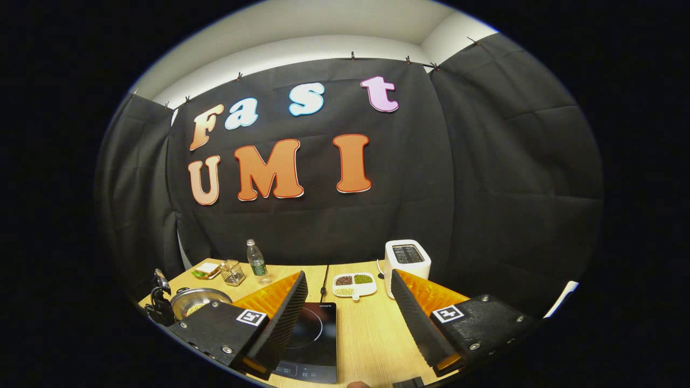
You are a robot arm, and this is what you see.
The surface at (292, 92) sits 71.6 centimetres from the camera.
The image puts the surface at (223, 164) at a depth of 72.5 centimetres.
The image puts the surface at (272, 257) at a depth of 79.7 centimetres.
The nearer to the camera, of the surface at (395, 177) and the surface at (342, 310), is the surface at (342, 310).
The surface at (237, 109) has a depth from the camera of 69.8 centimetres.
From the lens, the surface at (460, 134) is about 70.8 centimetres away.
